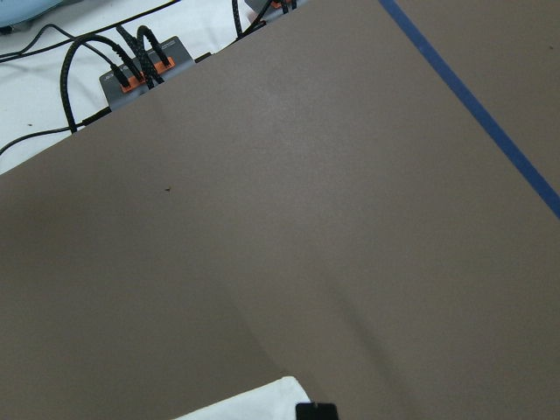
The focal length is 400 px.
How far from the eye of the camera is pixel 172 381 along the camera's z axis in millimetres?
252

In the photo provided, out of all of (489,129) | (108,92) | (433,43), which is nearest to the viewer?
(489,129)

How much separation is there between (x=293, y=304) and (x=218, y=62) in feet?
0.63

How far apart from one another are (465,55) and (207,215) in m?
0.22

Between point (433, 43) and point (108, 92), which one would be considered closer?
point (433, 43)

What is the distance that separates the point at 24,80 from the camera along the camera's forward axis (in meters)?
0.45

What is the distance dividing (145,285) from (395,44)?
0.25m

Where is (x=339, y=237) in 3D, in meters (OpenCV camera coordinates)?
(0.039, 0.019, 0.270)

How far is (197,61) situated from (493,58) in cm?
27.2

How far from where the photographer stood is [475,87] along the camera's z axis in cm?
29.2

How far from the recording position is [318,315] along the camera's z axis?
0.842 ft

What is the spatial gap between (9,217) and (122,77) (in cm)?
17.3

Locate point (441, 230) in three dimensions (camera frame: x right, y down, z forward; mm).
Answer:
(105, 14, 265)

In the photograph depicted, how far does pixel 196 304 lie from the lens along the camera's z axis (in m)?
0.27

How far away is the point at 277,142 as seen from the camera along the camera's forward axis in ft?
0.96

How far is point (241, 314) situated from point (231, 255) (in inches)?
1.54

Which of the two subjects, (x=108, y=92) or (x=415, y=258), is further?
(x=108, y=92)

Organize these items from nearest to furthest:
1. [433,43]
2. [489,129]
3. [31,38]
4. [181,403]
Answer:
[181,403] → [489,129] → [433,43] → [31,38]

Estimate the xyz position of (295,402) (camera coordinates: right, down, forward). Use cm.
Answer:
(0.8, 11.6, 24.2)

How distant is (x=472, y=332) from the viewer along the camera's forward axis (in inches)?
9.70

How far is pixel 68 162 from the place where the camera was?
30.1cm

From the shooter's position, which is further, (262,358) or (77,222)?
(77,222)

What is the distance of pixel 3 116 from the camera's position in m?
0.44
